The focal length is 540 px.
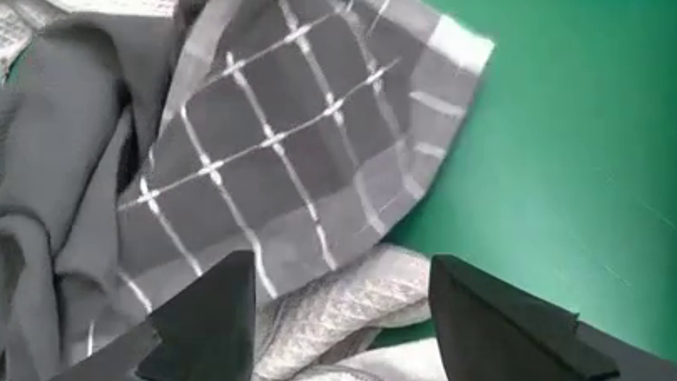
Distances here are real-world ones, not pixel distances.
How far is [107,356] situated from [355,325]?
0.637 feet

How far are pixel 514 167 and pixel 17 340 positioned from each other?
25.9 centimetres

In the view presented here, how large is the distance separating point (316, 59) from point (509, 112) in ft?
0.414

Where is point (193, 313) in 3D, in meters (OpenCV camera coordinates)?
(-0.021, 0.017, 0.075)

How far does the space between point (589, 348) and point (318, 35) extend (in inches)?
8.05

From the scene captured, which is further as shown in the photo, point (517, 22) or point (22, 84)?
point (517, 22)

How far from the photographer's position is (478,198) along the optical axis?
0.298 m

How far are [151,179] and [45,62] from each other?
9.0 centimetres

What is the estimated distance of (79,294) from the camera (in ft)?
0.778

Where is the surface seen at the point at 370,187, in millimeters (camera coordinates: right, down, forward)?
(15, -1, 263)

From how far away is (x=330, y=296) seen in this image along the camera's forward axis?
0.823 ft

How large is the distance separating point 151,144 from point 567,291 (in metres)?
0.219

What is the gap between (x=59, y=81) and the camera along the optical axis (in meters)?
0.265

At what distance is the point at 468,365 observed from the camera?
0.090 m

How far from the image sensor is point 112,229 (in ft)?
0.810

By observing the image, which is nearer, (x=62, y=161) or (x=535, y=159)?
(x=62, y=161)

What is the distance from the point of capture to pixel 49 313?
228 millimetres

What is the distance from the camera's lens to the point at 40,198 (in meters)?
0.240

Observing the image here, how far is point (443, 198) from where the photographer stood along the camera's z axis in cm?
30.2

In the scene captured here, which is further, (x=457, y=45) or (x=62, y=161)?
(x=457, y=45)

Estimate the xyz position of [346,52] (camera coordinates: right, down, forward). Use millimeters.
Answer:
(3, -64, 253)
